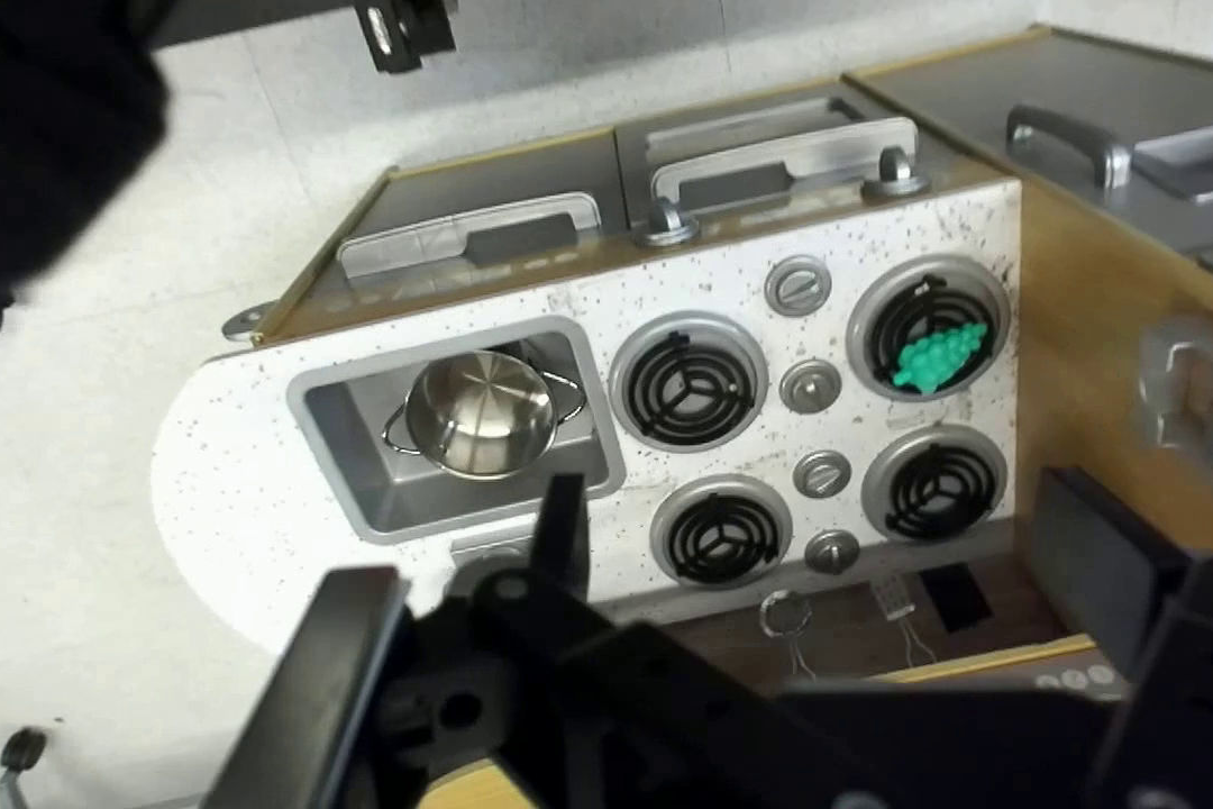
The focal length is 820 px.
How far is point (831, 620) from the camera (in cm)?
79.4
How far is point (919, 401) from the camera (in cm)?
72.7
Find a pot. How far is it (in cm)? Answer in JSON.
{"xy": [482, 415], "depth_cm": 72.6}
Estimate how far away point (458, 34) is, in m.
1.048
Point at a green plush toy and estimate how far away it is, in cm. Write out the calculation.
Pixel: (938, 358)
Opposite edges: (904, 387), (968, 323)
Span in pixels = √((968 - 904)² + (387 - 323)²) = 91 px
Real span ≈ 7.3 cm
Distance from the camera = focal length · real span / span in pixels = 820 · 7.3 / 91 = 65.8 cm
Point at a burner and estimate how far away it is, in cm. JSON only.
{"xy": [919, 306], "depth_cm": 67.2}
